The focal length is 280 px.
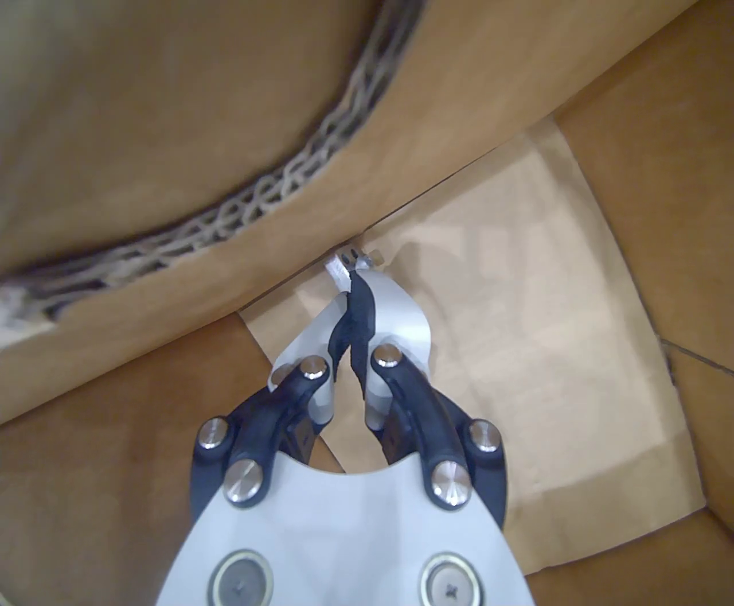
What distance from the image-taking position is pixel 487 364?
16.7 centimetres

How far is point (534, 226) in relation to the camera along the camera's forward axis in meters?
0.147

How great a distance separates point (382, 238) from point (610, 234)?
0.415ft

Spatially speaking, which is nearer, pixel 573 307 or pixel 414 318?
pixel 414 318

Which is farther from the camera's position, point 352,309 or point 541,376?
point 541,376

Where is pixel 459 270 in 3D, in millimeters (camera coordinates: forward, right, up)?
(159, 59, 14)

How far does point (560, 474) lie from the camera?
17.3cm

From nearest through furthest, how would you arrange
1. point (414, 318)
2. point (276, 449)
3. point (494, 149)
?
1. point (276, 449)
2. point (414, 318)
3. point (494, 149)

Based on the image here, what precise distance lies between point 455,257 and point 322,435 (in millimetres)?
155

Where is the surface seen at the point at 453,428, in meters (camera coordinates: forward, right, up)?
(0.069, 0.024, -0.034)

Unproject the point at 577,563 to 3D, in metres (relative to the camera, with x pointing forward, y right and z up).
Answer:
(0.184, 0.169, -0.206)

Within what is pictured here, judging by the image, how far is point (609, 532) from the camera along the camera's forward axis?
17.7 centimetres

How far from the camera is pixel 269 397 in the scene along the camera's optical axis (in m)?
0.078

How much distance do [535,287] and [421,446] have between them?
13.0 centimetres

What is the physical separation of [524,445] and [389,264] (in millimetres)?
149

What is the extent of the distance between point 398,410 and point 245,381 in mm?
117

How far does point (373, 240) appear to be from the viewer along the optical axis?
0.164m

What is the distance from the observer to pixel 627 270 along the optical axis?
14.2 cm

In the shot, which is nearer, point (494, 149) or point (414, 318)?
point (414, 318)

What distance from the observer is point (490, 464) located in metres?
0.064

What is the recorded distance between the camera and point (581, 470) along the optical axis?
0.558ft

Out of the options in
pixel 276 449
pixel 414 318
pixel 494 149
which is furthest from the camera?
pixel 494 149

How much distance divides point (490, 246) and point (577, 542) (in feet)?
0.762
